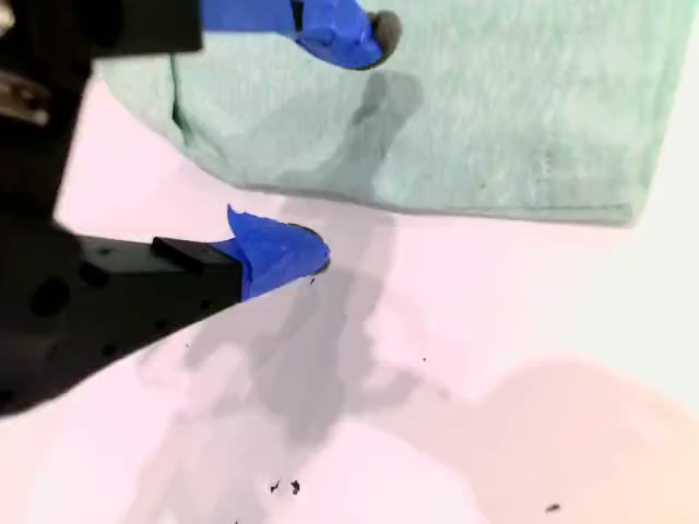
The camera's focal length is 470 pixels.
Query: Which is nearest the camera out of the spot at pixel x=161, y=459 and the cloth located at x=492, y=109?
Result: The cloth located at x=492, y=109 is closest.
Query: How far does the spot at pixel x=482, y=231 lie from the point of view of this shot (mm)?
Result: Somewhere near 137 mm.
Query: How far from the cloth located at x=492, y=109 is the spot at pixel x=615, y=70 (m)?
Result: Roughly 0.031 m.
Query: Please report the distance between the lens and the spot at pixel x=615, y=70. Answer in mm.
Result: The depth is 123 mm.
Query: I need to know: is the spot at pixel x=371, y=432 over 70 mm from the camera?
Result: Yep
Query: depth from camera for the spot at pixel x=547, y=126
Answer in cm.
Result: 12.7 cm.
